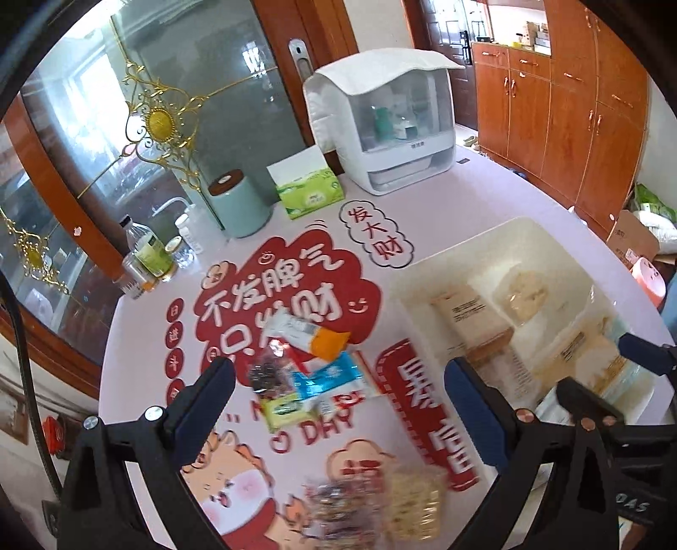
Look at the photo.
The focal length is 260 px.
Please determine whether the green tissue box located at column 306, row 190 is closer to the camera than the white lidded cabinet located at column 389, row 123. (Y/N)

N

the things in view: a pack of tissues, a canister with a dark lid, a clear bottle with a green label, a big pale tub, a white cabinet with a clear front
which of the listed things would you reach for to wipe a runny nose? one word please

tissues

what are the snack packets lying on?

a table with a printed cover

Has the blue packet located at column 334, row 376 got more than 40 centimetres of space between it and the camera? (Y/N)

N

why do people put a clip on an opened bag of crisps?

to keep them from going stale

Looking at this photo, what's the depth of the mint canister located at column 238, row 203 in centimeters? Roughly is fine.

50 centimetres, roughly.

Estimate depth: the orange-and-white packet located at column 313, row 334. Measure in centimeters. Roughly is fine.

Looks like 35 centimetres.

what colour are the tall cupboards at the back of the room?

they're an orangey brown.

